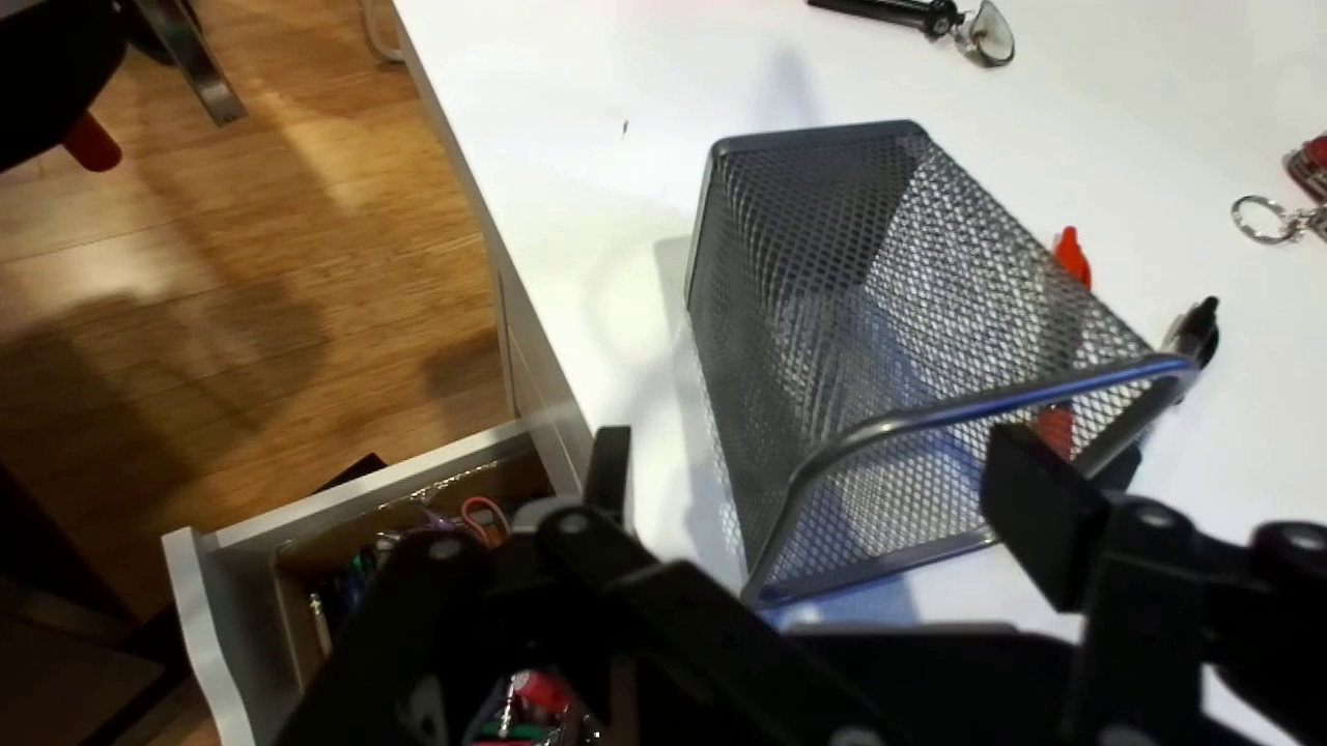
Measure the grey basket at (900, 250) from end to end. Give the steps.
Real span ~ 13.5 cm
Endpoints: (899, 122), (982, 545)
Apparent span = sqrt((982 - 899)**2 + (545 - 122)**2) = 431 px
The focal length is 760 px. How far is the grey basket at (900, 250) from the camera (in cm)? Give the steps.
Distance = focal length * real span / apparent span = 760 * 13.5 / 431 = 23.8 cm
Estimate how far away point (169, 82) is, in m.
1.268
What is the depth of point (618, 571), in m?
0.101
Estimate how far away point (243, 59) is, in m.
1.312
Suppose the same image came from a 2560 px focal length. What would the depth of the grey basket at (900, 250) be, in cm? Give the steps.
Distance = focal length * real span / apparent span = 2560 * 13.5 / 431 = 80.2 cm
